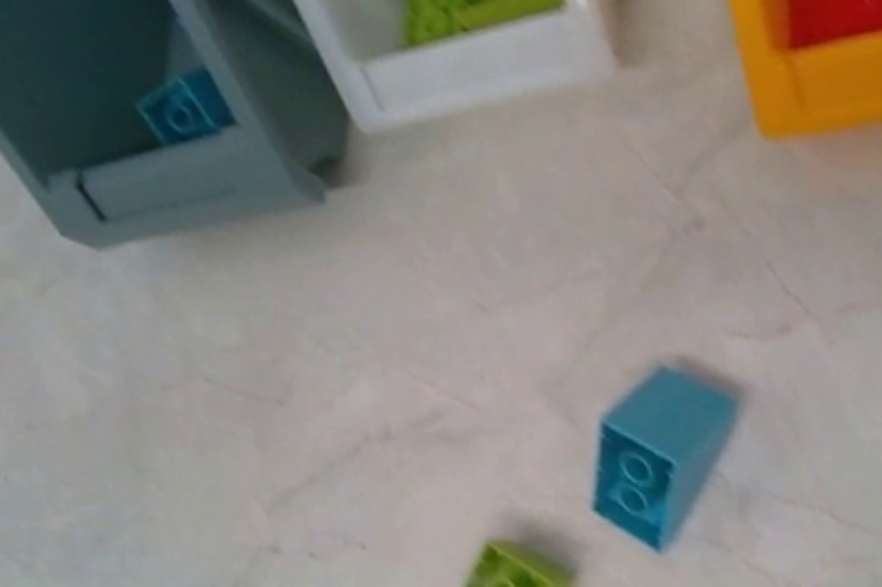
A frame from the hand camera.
1. If the camera pans left, will the light blue brick at pixel (663,456) drift toward the middle of the frame?
no
2. Which side edge of the image is the light blue brick at pixel (663,456) close to, left or right?
right
